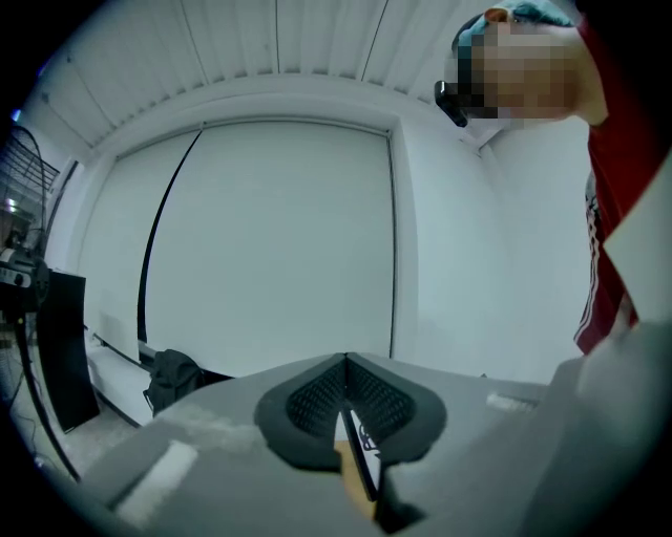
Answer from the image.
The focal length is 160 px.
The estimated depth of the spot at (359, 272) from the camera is 91.3 centimeters.
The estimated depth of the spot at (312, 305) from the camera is 84.8 centimeters.
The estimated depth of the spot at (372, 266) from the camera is 92.9 centimeters.
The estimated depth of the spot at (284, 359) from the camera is 77.3 centimeters.
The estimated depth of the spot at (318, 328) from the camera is 83.0 centimeters.
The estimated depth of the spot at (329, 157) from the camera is 102.2 centimeters.
